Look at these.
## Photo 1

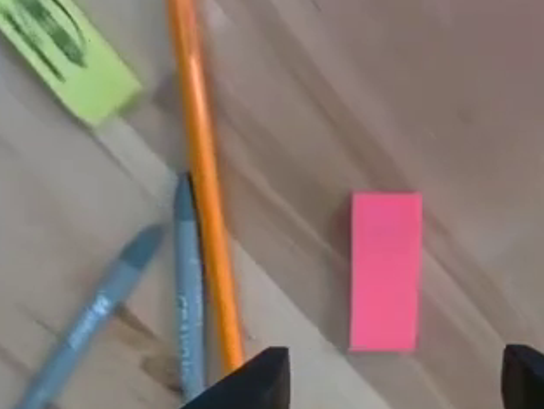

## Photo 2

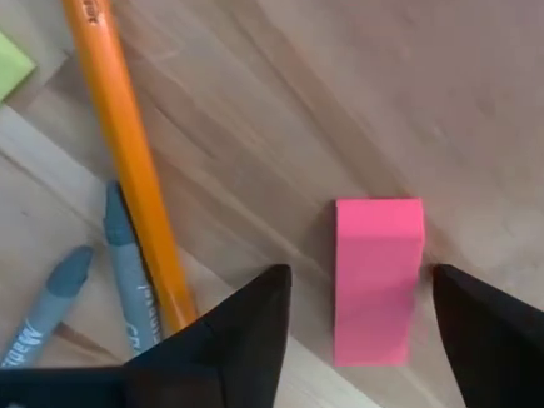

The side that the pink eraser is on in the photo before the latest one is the right.
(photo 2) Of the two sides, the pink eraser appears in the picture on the right.
